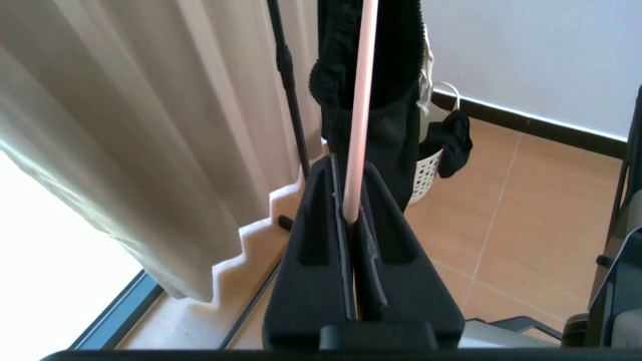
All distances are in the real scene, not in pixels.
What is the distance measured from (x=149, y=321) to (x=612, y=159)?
1.887m

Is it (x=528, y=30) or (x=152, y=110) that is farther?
(x=528, y=30)

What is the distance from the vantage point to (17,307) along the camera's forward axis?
910mm

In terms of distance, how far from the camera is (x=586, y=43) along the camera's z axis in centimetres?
111.9

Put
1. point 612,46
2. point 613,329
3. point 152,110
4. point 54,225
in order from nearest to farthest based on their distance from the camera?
point 613,329 → point 152,110 → point 54,225 → point 612,46

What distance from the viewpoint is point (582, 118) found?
1286mm

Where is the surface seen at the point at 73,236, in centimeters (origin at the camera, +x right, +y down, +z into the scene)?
(-72.9, 17.0, 96.9)

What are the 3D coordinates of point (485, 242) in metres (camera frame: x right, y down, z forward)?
(0.604, 0.229, 1.187)

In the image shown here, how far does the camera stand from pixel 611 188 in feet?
4.104

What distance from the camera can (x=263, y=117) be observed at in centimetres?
109.4

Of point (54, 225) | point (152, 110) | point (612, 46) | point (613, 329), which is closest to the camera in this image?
point (613, 329)

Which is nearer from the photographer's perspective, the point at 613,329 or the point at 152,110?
the point at 613,329

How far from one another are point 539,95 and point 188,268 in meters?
1.469

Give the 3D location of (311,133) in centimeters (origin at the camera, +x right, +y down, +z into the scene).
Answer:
(-3.0, -18.6, 134.5)

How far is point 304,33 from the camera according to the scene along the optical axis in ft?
3.456

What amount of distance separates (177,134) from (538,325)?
1039 millimetres

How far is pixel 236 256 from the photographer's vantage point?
48.21 inches

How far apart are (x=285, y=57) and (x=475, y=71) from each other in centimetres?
109.1

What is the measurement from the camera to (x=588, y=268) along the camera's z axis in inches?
42.58

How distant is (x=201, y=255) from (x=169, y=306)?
25.2 centimetres

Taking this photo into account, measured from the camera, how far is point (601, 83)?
3.840ft

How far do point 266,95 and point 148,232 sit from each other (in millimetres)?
522
